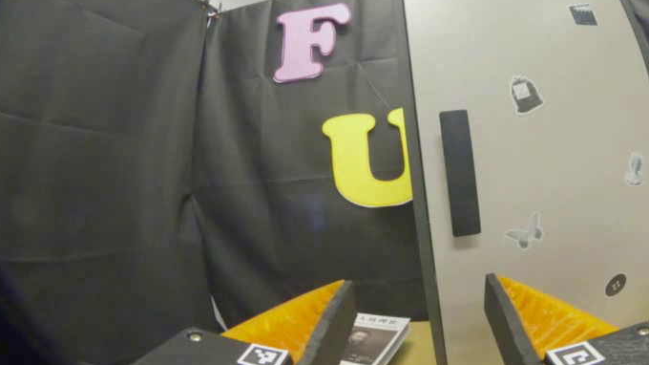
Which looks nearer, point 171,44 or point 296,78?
point 171,44

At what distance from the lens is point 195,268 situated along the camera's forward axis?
45.7cm

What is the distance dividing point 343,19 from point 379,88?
0.707ft

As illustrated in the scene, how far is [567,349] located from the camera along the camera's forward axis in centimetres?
5.7

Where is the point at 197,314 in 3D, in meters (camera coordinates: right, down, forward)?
(-0.228, 0.249, 0.433)

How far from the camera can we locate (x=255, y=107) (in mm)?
623

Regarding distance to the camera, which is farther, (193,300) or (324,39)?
(324,39)

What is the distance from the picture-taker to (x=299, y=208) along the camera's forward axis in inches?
23.30

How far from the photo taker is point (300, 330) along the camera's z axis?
0.346ft

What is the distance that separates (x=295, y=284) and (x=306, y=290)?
0.03 metres

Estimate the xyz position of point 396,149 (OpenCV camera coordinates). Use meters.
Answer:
(0.133, -0.069, 0.552)

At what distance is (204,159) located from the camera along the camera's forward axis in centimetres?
51.9

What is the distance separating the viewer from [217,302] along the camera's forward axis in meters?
0.48

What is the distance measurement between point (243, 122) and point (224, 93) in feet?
0.26

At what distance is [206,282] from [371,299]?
31.2 cm

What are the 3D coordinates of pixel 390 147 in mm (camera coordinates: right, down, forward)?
(123, -73, 554)

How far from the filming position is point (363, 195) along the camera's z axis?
1.851 ft

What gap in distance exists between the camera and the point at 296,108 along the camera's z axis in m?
0.61

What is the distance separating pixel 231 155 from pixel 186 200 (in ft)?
0.48

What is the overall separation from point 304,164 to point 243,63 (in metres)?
0.29
